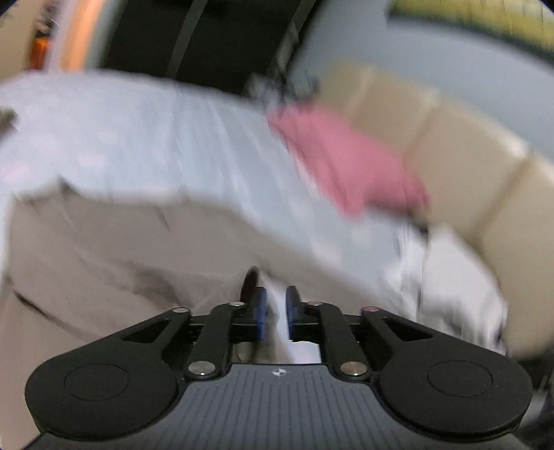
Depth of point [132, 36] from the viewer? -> Its depth is about 1427mm.
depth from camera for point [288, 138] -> I'd estimate 1011mm.
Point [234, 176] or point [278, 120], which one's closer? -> Point [234, 176] is nearer the lens.
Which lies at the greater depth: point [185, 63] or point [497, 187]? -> Point [185, 63], by depth.
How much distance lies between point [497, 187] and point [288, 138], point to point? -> That's roughly 826mm.
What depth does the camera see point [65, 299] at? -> Approximately 201mm.
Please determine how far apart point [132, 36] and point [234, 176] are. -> Roughly 2045mm.
